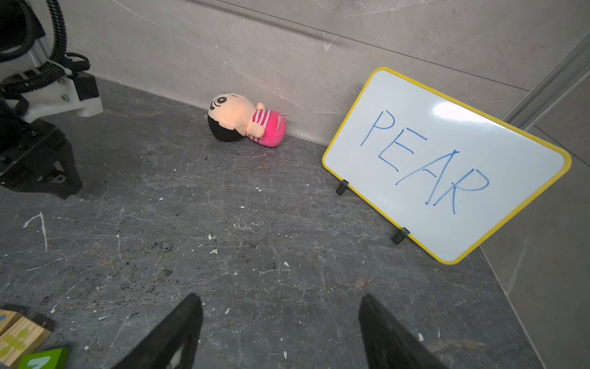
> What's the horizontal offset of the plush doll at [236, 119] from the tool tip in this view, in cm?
left 10.4
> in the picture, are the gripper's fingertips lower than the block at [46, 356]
no
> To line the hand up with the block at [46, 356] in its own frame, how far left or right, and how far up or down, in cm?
left 22.9 and down 13.8
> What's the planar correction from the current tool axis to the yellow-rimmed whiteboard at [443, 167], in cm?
right 26.4 and down 4.1
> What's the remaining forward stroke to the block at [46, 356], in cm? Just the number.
4.3
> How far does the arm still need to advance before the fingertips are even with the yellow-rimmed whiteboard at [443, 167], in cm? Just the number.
26.0
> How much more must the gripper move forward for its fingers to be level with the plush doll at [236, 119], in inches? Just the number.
15.0
